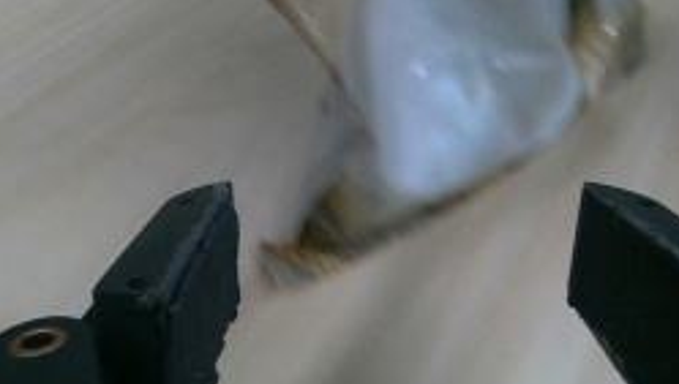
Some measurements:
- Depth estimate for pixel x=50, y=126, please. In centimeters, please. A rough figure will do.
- It's about 18 cm away.
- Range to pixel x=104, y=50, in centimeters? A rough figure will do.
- About 21 cm.
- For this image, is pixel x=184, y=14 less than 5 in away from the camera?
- No.
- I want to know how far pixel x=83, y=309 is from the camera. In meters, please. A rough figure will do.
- It's 0.15 m away.
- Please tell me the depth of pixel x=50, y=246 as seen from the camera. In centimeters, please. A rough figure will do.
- I'd say 16 cm.
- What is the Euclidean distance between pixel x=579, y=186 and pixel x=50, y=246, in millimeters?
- The distance is about 165 mm.
